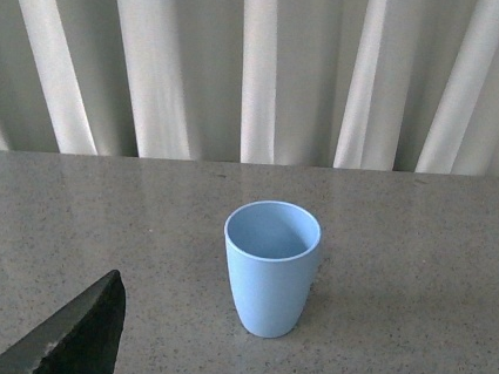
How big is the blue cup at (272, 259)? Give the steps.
Actual size ≈ 12.0 cm
Endpoints: (272, 201), (272, 338)
Size in the image = 338 − 201 = 137 px
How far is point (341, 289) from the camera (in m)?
0.472
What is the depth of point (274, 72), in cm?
58.7
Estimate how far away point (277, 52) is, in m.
0.572
